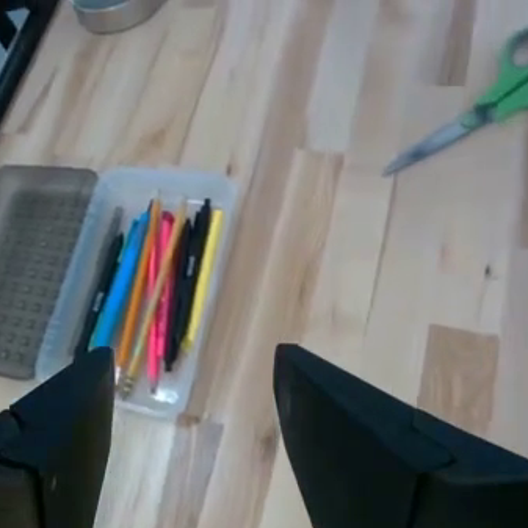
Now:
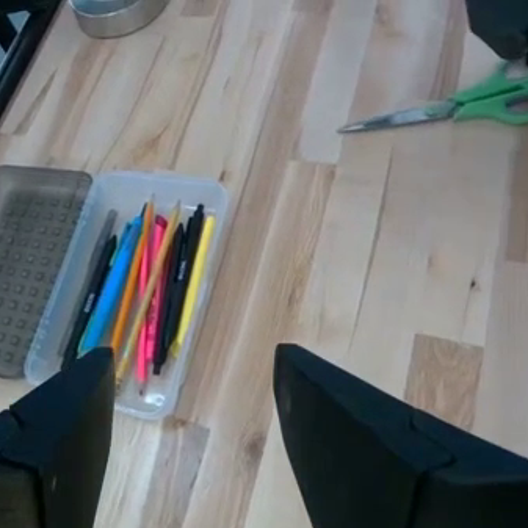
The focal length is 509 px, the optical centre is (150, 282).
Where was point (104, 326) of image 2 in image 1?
[113, 325]
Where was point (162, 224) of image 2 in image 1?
[169, 220]
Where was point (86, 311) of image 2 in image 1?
[95, 309]
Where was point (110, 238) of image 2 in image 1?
[117, 236]
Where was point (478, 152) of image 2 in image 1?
[490, 138]
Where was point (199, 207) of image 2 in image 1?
[206, 201]
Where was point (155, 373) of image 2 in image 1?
[167, 370]
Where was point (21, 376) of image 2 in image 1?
[31, 377]
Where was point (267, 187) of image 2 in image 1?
[274, 179]
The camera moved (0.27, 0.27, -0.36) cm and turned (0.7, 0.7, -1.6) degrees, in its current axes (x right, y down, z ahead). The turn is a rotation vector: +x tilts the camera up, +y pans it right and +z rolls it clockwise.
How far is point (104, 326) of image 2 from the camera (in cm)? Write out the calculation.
Same point in image 1: (113, 325)
Lens distortion: small
Corrected for the turn = (113, 325) rotated by (-0.7, -0.7, 1.6) degrees = (105, 330)
Shift in y = 330 - 326 = 4 px, too small to triangulate
Depth: about 45.5 cm
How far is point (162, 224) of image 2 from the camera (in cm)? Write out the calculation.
Same point in image 1: (169, 220)
Lens distortion: small
Corrected for the turn = (169, 220) rotated by (-0.7, -0.7, 1.6) degrees = (164, 227)
Shift in y = 227 - 224 = 3 px, too small to triangulate
Depth: about 48.1 cm
